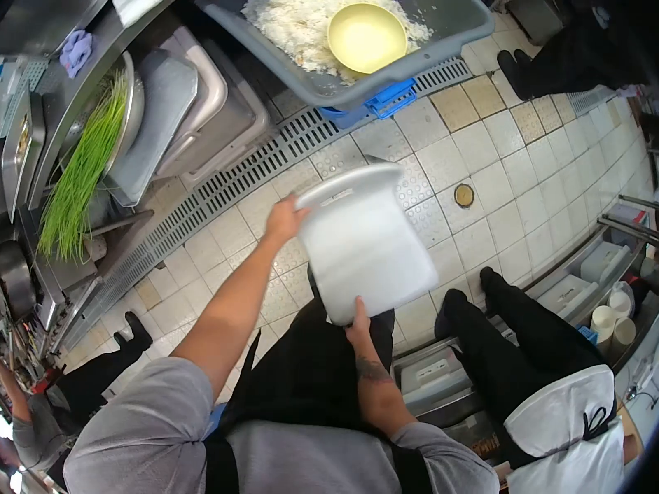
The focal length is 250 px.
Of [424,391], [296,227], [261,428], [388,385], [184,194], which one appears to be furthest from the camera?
[184,194]

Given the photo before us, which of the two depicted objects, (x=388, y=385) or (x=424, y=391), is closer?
(x=388, y=385)

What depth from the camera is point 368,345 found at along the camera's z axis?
1.827 feet

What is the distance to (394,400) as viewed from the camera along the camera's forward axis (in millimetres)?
375

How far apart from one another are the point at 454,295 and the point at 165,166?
126.5cm

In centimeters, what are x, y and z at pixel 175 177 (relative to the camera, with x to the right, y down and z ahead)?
(-82.1, -38.8, 116.0)

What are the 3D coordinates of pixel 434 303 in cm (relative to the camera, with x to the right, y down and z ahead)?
(54.8, 28.5, 121.2)

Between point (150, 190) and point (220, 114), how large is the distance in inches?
34.27

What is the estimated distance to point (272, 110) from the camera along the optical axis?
1.007m

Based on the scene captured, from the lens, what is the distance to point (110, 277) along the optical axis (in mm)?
1383

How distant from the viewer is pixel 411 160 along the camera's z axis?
1.029 metres

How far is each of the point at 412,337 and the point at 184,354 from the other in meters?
1.260

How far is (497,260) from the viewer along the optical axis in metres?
1.099

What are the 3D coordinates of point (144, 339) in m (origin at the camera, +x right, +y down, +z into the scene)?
(-1.357, 0.684, 1.420)

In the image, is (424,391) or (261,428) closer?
(261,428)

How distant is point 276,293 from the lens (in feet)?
4.175

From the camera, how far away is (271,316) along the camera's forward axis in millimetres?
1311

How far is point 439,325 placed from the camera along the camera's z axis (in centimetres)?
119.3

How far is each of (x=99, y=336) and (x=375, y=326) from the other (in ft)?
9.255

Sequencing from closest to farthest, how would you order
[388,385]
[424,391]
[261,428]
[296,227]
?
[261,428], [388,385], [296,227], [424,391]

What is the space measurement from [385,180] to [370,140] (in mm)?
511

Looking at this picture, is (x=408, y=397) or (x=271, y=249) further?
(x=408, y=397)

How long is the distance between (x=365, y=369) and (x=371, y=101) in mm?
590
